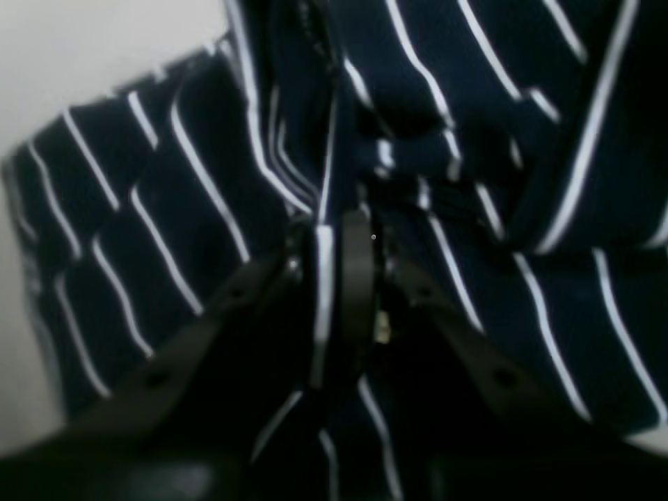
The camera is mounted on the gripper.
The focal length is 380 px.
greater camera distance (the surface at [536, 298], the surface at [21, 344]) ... the surface at [21, 344]
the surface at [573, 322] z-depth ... 139 millimeters
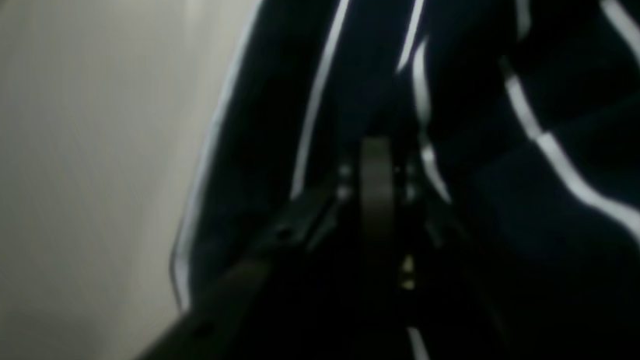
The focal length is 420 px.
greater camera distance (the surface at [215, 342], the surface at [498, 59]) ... the surface at [498, 59]
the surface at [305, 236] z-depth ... 84 millimeters
